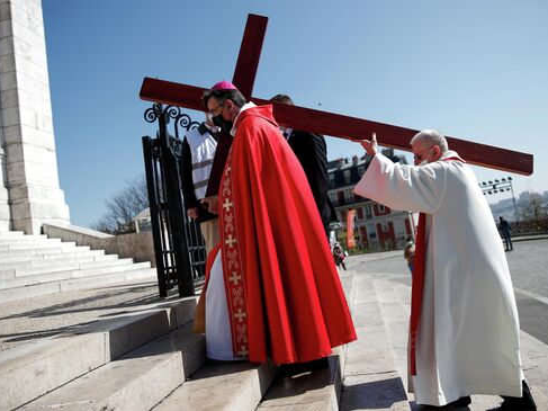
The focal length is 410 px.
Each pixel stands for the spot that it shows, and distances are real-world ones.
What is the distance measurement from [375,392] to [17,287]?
6.01 meters

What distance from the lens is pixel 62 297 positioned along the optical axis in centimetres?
562

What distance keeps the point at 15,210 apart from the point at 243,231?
1012 cm

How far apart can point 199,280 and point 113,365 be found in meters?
3.66

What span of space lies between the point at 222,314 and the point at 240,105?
1360 mm

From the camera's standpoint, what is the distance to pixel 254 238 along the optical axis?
2375 millimetres

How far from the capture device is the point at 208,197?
9.11 feet

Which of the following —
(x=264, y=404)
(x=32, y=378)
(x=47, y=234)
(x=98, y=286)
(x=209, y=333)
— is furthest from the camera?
(x=47, y=234)

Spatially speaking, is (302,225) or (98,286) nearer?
(302,225)

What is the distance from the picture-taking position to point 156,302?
3.89 metres

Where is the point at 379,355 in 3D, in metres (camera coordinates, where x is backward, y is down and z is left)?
(-3.36, 1.24, -0.88)

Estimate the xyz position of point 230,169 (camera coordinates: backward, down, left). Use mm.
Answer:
(-2558, -222, 266)

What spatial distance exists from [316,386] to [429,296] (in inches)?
36.4

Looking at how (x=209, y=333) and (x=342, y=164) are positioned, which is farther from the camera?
(x=342, y=164)

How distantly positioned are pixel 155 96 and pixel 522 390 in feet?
10.2

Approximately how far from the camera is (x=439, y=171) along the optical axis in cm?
250

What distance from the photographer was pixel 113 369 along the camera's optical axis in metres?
2.05

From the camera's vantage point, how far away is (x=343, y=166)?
63392 millimetres

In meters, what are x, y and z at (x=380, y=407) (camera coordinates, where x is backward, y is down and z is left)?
(-2.34, 1.16, -0.62)

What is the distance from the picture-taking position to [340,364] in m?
2.79

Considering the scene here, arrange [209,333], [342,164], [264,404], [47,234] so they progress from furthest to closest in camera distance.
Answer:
1. [342,164]
2. [47,234]
3. [209,333]
4. [264,404]

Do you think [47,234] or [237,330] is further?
[47,234]

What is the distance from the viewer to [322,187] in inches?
135
